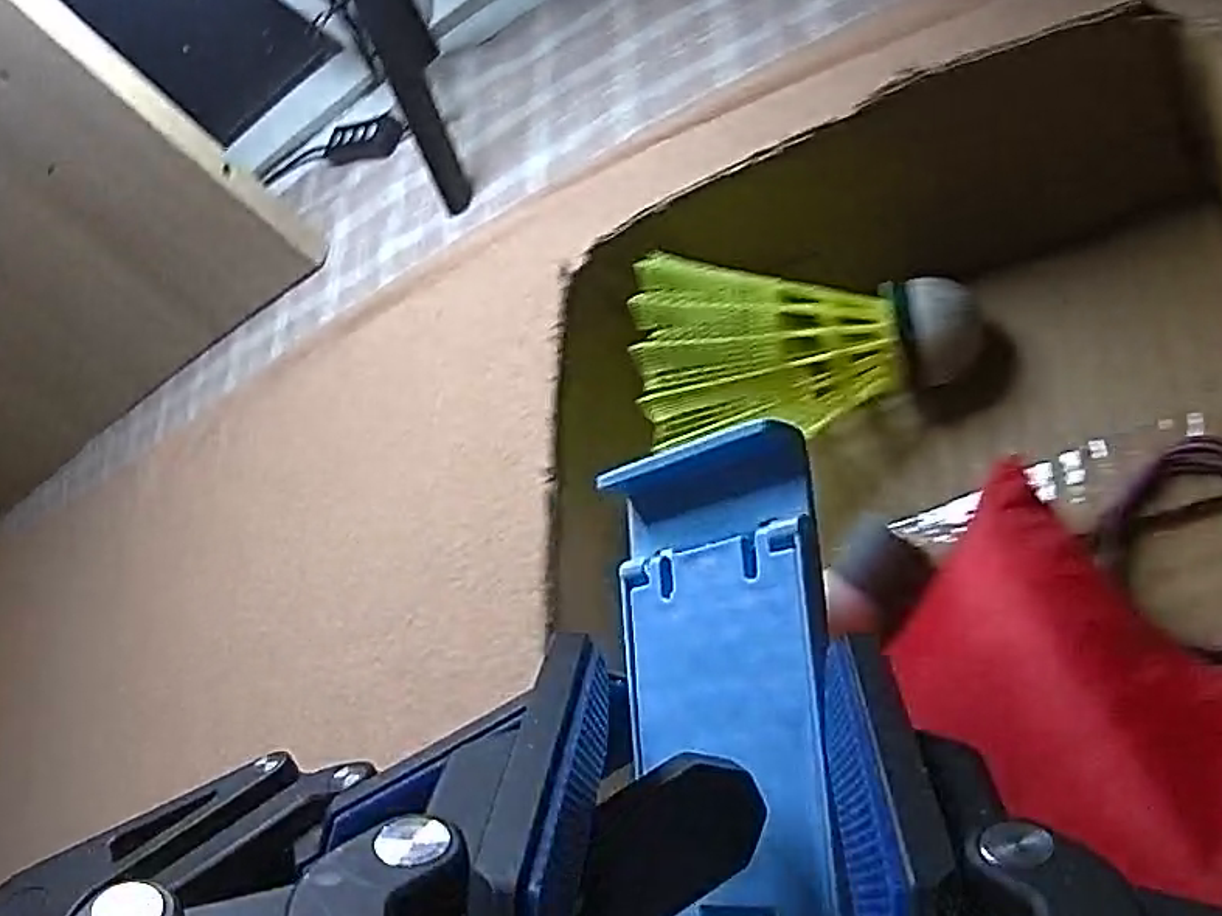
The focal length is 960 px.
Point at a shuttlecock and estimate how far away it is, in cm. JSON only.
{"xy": [727, 343], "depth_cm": 21.1}
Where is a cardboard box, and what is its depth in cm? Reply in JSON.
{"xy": [1124, 204], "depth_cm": 20.9}
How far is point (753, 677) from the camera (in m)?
0.129
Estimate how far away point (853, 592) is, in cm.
20.7
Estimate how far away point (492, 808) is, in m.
0.084
